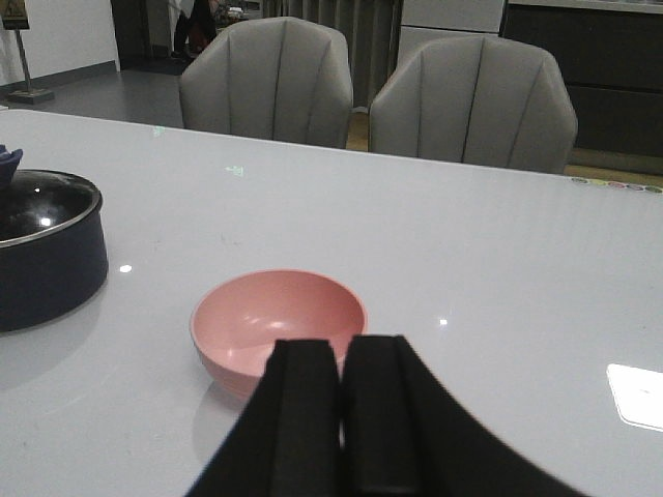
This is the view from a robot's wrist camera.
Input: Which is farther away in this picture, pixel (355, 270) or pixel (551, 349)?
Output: Pixel (355, 270), it's more distant.
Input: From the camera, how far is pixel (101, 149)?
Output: 87.2 cm.
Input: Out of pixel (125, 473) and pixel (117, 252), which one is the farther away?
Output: The more distant is pixel (117, 252).
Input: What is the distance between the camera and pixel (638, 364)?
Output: The camera is 45.0 cm from pixel (638, 364).
